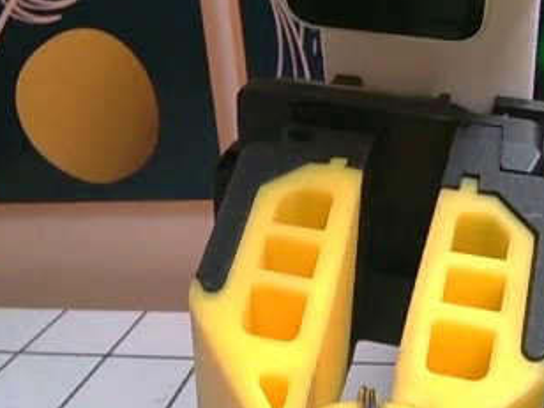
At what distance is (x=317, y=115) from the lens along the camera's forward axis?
0.527 feet

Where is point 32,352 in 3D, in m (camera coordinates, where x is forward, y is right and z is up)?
(0.762, -0.246, -0.154)

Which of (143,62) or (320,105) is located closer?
(320,105)

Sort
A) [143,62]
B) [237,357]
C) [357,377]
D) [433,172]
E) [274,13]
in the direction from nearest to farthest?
[237,357] < [433,172] < [357,377] < [274,13] < [143,62]

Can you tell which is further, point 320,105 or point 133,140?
point 133,140

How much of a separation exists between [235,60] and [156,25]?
0.313ft

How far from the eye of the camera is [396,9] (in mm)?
140

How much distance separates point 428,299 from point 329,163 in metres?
0.040

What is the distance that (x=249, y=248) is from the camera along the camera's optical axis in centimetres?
13.3

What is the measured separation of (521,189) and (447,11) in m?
0.039

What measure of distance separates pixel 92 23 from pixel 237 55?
16.8 cm

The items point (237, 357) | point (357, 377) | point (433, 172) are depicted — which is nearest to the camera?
point (237, 357)

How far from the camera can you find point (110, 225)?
87.4cm

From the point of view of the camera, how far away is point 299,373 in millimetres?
116

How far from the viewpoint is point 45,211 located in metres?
0.893

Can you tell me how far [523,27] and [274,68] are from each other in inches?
24.57

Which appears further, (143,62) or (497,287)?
(143,62)

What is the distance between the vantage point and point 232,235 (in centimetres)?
13.6

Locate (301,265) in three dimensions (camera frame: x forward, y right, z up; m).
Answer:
(0.135, 0.006, -0.012)

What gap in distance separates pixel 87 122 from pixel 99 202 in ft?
0.319

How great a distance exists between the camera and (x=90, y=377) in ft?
2.300

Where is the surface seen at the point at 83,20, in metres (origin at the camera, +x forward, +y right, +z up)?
(0.797, -0.206, 0.204)

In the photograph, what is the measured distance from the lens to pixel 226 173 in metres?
0.190
